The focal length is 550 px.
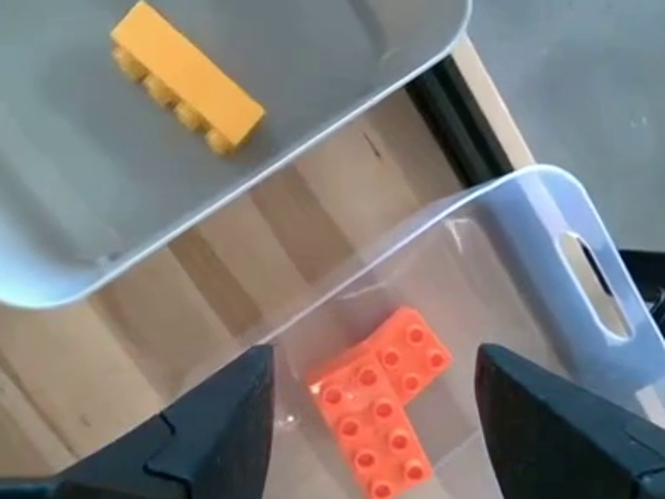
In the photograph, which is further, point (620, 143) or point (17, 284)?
point (620, 143)

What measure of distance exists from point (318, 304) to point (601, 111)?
1230mm

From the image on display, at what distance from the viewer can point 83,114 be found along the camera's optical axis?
0.803 feet

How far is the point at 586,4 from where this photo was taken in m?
1.260

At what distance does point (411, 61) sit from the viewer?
0.793 feet

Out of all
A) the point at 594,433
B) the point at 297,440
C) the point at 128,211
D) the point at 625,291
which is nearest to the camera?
the point at 594,433

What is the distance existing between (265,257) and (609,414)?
0.206m

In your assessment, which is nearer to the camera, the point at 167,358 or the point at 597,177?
the point at 167,358

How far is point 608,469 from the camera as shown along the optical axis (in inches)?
2.50

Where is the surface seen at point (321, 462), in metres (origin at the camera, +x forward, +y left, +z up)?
(0.277, 0.006, -0.109)

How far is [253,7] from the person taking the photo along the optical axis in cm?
25.8

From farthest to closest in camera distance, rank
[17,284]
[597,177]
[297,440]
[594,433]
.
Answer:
1. [597,177]
2. [297,440]
3. [17,284]
4. [594,433]

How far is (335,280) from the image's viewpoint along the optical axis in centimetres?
27.5

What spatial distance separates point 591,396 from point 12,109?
25.0 centimetres

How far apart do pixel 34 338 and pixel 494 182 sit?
8.22 inches

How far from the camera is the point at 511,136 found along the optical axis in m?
0.285

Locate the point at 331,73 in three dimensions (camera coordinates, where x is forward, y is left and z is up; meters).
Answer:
(0.267, 0.000, 0.084)

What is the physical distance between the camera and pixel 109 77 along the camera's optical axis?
247mm

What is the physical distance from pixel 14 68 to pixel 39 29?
2.0 cm

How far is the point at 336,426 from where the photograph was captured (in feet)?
0.752

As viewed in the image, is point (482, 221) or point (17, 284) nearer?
point (17, 284)

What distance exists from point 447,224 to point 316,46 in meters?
0.109

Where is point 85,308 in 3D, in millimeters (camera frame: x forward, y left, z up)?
(247, 112, -27)
